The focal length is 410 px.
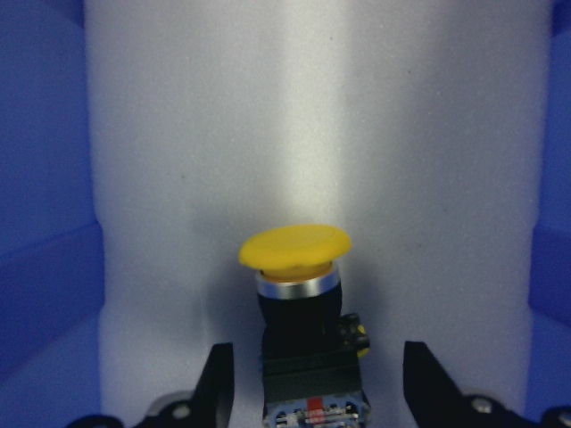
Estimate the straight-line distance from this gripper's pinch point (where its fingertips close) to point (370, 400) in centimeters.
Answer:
3.2

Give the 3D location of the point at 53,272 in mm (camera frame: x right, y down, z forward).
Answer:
(-72, 18, 127)

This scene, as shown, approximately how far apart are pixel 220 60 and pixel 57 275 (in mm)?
94

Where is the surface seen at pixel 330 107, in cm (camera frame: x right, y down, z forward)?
(1.7, -4.1, 15.9)

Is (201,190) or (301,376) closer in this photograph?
(301,376)

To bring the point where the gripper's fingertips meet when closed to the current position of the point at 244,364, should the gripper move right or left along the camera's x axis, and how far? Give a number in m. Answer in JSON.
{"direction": "left", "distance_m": 0.029}

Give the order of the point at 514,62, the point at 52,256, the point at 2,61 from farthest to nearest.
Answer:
1. the point at 514,62
2. the point at 52,256
3. the point at 2,61

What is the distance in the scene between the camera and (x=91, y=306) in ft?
0.50

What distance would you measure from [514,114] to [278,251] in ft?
0.35

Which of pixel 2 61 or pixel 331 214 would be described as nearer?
pixel 2 61

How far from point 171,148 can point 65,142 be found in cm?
3.6

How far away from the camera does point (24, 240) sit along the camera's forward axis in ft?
0.38

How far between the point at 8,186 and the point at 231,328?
94 mm

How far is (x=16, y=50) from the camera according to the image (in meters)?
0.11

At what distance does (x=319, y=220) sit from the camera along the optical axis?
0.16 metres

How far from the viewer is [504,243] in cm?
16.6

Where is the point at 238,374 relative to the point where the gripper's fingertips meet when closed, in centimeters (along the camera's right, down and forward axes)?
(-3.2, 0.7, 0.9)

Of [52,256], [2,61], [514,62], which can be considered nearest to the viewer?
[2,61]

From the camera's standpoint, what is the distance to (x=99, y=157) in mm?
157

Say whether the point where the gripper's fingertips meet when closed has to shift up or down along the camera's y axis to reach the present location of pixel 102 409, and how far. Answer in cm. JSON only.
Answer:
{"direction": "down", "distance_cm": 2.1}

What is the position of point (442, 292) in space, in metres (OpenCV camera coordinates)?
(0.063, 0.032, 0.168)

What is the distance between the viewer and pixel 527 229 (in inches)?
6.50

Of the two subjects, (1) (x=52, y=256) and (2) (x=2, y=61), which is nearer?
(2) (x=2, y=61)

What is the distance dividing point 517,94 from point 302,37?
86 millimetres

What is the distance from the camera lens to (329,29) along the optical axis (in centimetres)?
15.6

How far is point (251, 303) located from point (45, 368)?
0.238 ft

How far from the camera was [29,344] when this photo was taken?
0.382 feet
